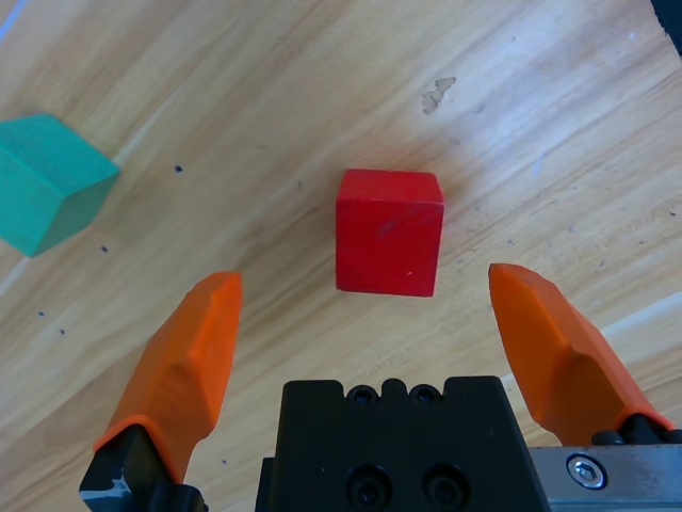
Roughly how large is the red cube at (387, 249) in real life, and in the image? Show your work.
Real size ≈ 5.3 cm
Edge pixels: (385, 293), (392, 171)
Apparent size = √((392 - 385)² + (293 - 171)²) = 122 px
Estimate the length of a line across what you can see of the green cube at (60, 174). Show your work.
Real size ≈ 5.6 cm
Edge pixels: (60, 121), (60, 241)
Apparent size = 241 - 121 = 120 px
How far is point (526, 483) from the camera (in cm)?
6.1
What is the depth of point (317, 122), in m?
0.18
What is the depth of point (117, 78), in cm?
18.3
